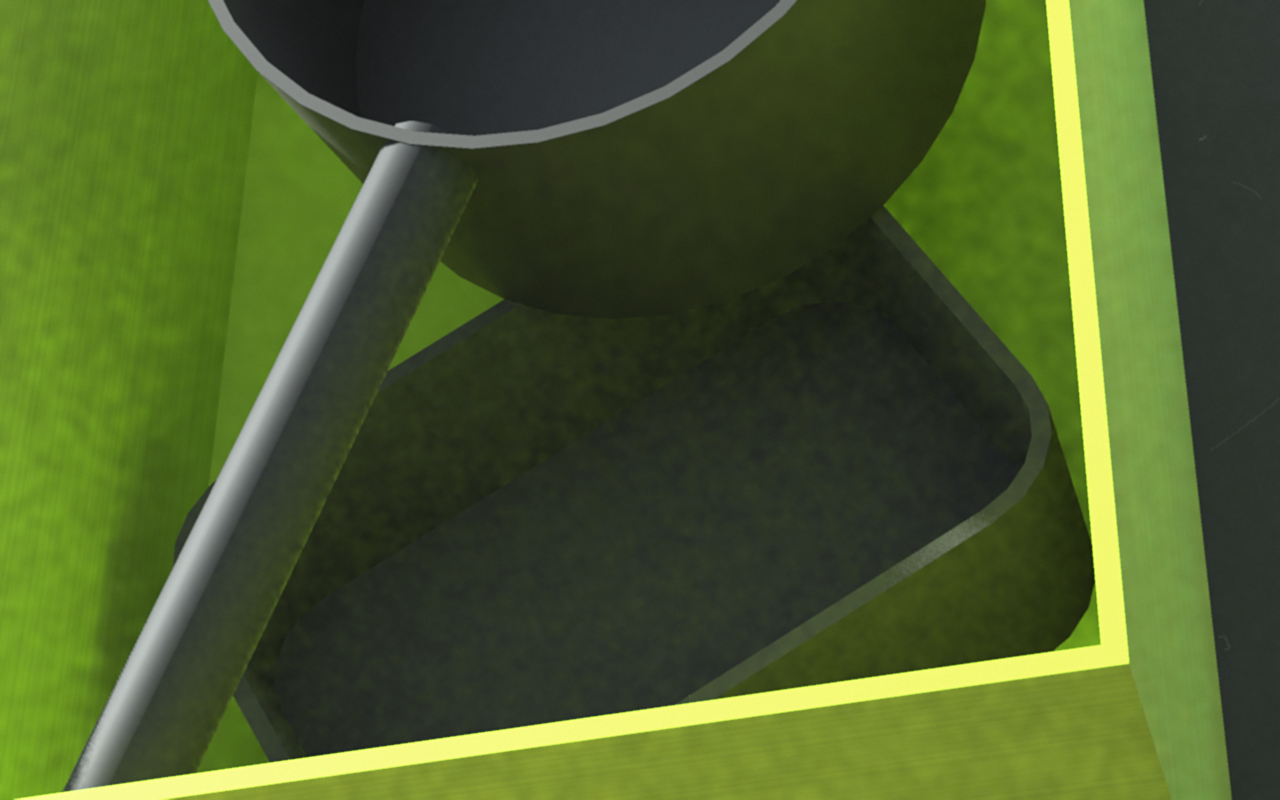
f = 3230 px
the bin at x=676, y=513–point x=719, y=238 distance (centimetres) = 9.0
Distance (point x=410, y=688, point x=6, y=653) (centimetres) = 11.2
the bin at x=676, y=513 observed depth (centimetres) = 79.7
